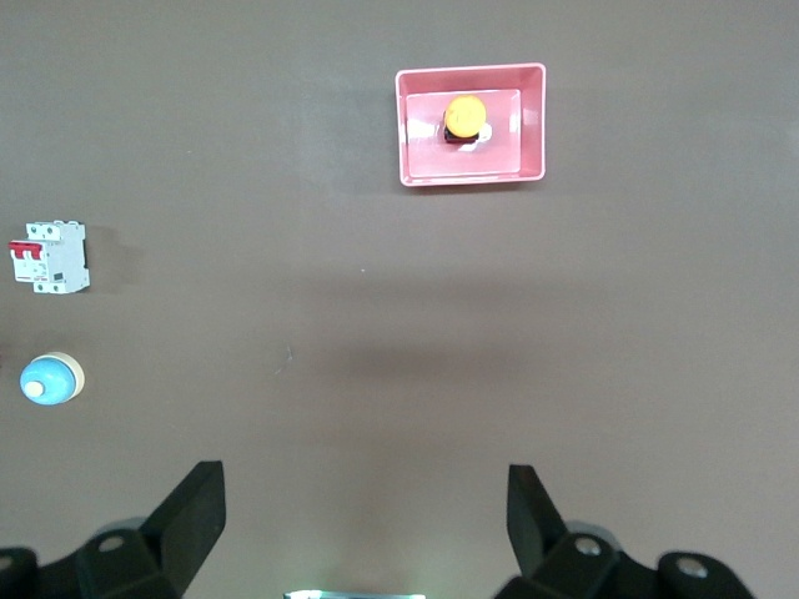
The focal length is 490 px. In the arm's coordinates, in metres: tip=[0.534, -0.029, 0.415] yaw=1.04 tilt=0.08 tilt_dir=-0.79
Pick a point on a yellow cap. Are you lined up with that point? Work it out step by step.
Yellow cap: at (465, 117)
Where the gripper would land: (397, 283)
Error right in the image ≈ 0.069 m
Error up in the image ≈ 0.173 m
Image right, in the arm's axes = (cos(yaw), sin(yaw)) = (cos(1.04), sin(1.04)) = (0.506, 0.862)
Image up, in the arm's axes = (-sin(yaw), cos(yaw)) = (-0.862, 0.506)
Move = error right · image right + error up · image up = 0.069 · (0.506, 0.862) + 0.173 · (-0.862, 0.506) = (-0.114, 0.147) m
Target = tip + move = (0.534, -0.029) + (-0.114, 0.147) = (0.420, 0.118) m
Length of the move = √((-0.114)² + 0.147²) = 0.186 m
Lined up (within 0.02 m)? 0.186 ≥ 0.02, so no
